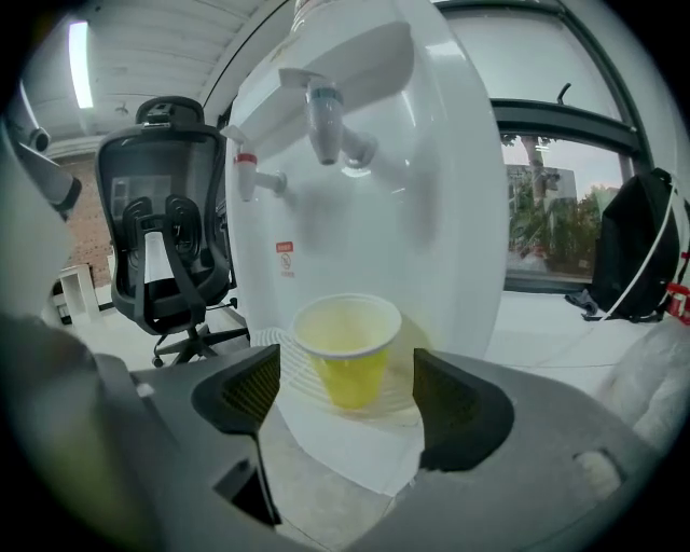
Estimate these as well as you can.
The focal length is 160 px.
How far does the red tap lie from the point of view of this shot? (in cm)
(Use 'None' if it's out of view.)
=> 13.3 cm
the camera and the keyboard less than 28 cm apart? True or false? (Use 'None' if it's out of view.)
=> None
